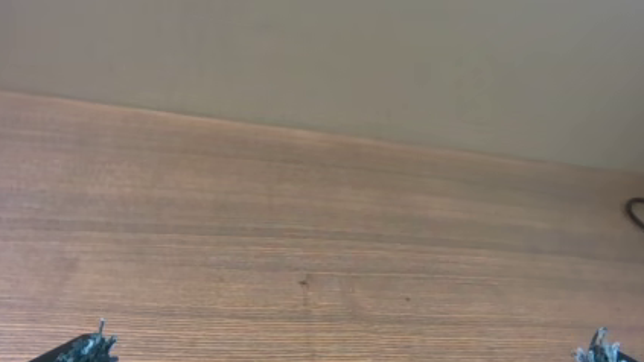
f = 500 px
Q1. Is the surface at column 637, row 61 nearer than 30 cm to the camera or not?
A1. no

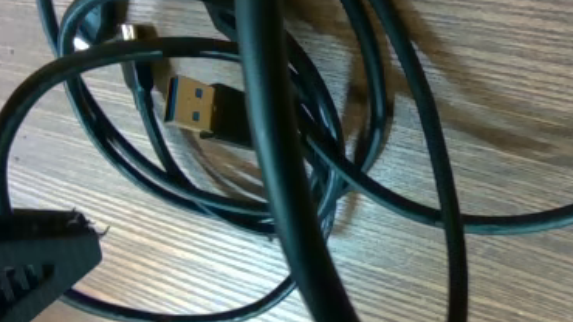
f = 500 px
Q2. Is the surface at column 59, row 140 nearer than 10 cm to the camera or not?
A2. no

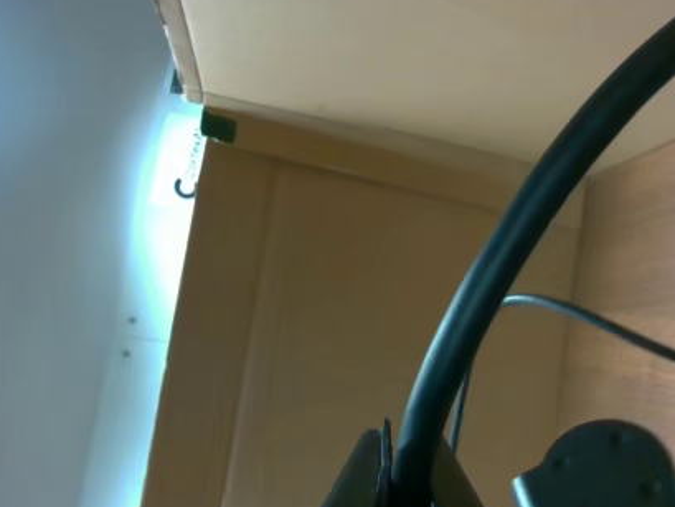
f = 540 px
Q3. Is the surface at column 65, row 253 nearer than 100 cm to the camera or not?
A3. no

